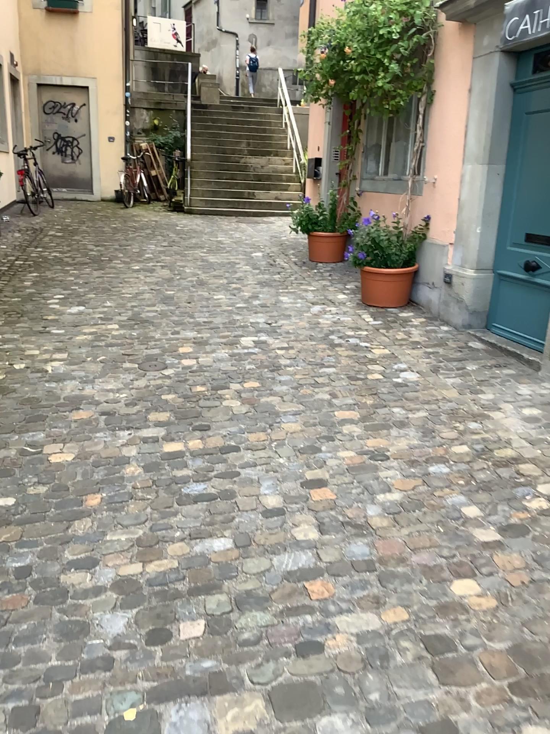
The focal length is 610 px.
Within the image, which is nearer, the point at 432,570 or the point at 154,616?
the point at 154,616

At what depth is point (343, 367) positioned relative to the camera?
13.4ft

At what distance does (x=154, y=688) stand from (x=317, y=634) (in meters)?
0.51

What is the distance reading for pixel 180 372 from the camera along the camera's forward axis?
3.89 metres

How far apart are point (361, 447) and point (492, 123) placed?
3283 millimetres

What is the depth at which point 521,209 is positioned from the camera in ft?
14.5

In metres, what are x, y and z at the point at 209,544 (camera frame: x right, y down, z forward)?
(-0.24, 0.70, 2.31)

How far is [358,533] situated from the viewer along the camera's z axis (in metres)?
2.39

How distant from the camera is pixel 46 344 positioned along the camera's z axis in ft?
14.1

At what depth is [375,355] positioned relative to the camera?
4.30 meters

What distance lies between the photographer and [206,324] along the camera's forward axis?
4863 mm

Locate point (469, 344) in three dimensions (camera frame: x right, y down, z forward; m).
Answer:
(1.47, -0.11, 4.58)

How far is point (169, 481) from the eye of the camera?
2.72 m

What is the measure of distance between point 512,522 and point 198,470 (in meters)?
1.36

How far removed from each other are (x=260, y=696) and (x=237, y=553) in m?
0.62

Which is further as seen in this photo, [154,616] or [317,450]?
[317,450]

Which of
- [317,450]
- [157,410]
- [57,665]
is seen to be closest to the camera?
[57,665]

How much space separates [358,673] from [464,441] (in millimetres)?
1615

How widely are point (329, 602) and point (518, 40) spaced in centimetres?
284

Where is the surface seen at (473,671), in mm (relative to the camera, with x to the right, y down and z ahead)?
(567, 889, 1745)

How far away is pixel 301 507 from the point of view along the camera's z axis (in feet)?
8.36

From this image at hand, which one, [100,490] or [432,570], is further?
[100,490]

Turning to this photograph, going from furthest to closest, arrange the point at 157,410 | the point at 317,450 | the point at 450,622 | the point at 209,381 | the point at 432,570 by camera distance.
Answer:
1. the point at 209,381
2. the point at 157,410
3. the point at 317,450
4. the point at 432,570
5. the point at 450,622
